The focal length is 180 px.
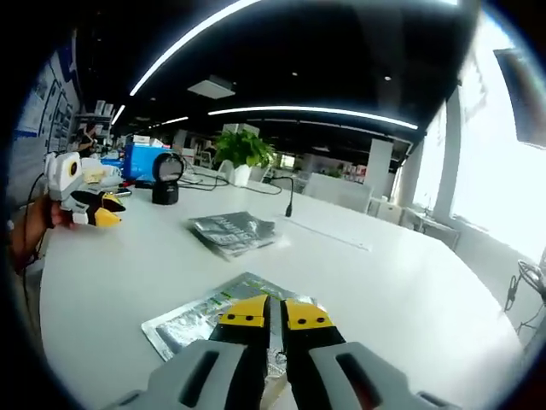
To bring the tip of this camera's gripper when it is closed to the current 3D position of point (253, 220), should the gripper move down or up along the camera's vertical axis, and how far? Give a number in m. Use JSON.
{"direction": "up", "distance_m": 0.034}

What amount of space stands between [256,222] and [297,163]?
5.559 meters

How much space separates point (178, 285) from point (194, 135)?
6.458m

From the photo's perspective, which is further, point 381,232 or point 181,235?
point 381,232

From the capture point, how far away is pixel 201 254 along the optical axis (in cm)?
24.9

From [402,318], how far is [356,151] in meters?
5.745

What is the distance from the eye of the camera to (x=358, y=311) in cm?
18.9

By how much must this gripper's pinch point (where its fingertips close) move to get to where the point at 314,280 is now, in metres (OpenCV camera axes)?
(0.035, 0.047, 0.120)

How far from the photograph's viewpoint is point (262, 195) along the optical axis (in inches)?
32.47

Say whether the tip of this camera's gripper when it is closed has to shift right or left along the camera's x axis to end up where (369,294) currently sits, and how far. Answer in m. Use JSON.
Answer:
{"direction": "right", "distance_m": 0.119}

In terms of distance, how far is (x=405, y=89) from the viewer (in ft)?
6.287

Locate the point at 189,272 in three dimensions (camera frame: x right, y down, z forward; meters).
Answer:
(-0.119, 0.078, 0.200)

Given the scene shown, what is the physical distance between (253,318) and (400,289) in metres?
0.284

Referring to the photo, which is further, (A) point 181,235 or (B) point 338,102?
(B) point 338,102

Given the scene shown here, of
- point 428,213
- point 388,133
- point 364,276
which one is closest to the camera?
point 364,276

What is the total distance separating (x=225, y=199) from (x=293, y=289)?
0.466 metres

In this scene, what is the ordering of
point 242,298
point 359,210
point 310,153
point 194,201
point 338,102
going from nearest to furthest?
1. point 242,298
2. point 194,201
3. point 359,210
4. point 338,102
5. point 310,153

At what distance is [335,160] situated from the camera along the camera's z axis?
17.585 feet

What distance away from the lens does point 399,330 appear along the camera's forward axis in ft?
0.498

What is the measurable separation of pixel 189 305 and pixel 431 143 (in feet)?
12.935

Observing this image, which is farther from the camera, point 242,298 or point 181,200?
point 181,200

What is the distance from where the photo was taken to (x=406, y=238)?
59.0cm

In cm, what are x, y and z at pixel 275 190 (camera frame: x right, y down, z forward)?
(-4.0, -12.0, 105.1)

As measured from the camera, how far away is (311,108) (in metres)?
3.638

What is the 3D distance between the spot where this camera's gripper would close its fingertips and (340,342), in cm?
7.2

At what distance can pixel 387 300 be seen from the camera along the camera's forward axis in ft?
0.699

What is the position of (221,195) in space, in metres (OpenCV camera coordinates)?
(-0.229, -0.058, 0.647)
